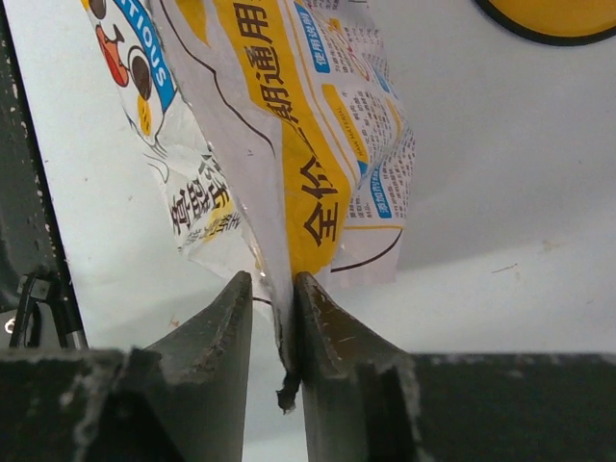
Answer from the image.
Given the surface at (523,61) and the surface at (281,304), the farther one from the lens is the surface at (523,61).
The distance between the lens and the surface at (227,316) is 4.0 inches.
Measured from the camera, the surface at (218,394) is 3.2 inches away.
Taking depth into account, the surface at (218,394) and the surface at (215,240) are 4.2 inches apart.
